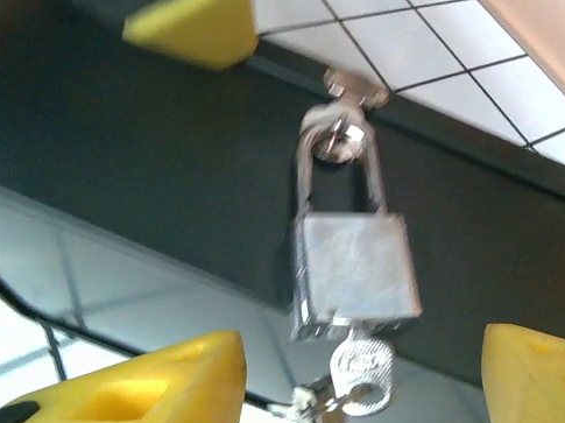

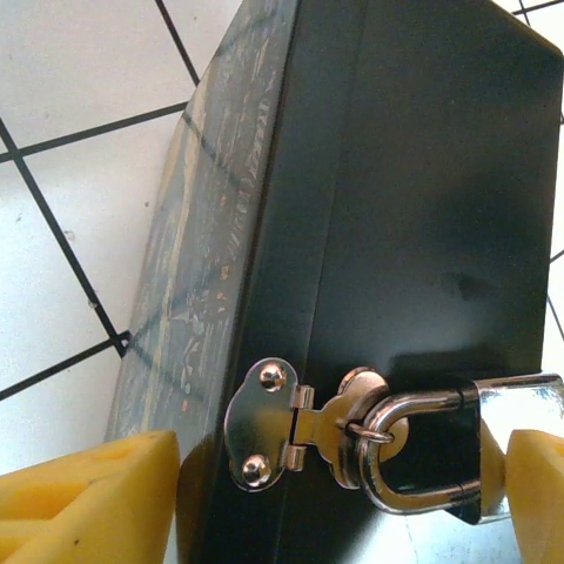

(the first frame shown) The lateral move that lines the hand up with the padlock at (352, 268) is 2 millimeters to the left.
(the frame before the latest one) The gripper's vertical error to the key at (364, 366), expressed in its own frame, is 12 millimeters down.
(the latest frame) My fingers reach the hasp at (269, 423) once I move 14 millimeters to the left, 6 millimeters up and 2 millimeters forward.
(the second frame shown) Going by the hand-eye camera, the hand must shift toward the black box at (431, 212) up.
